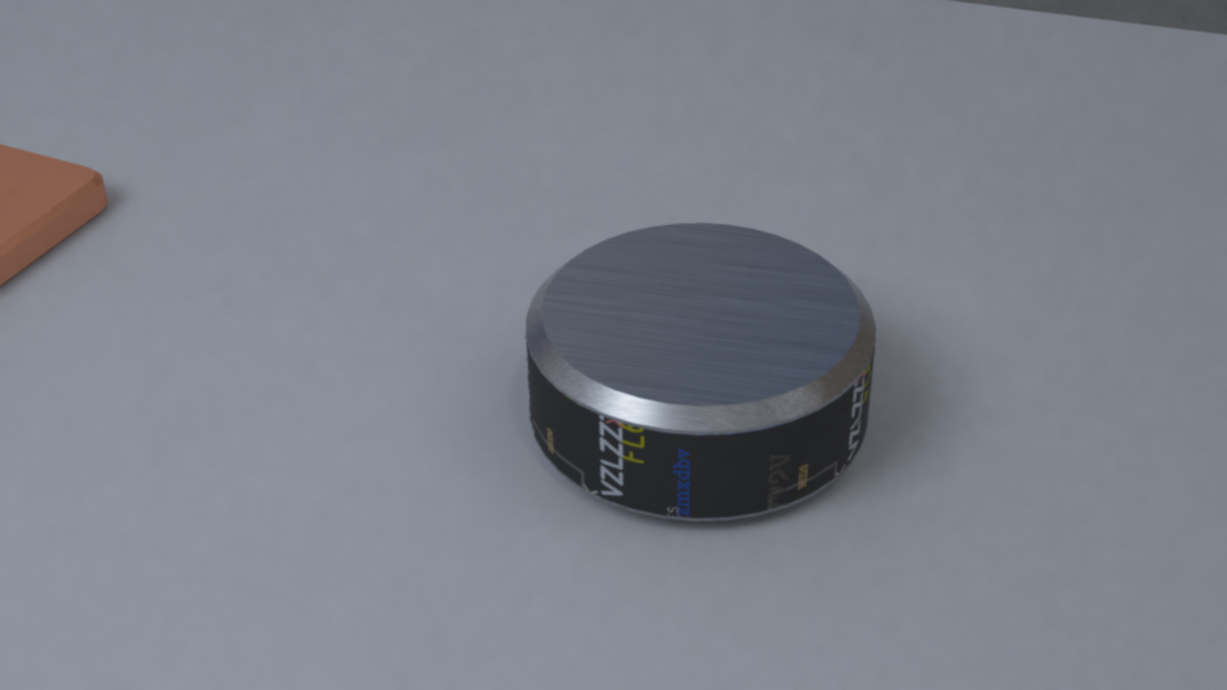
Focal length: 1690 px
estimated depth of the can at (699, 371): 0.387 m
pixel (804, 490) distance to camera: 0.396 m
depth of pixel (680, 416): 0.377 m
the can at (699, 371) to pixel (268, 503) dist: 0.109 m
pixel (728, 308) range from camera: 0.407 m
pixel (268, 503) camera range: 0.405 m
camera range to pixel (829, 464): 0.398 m
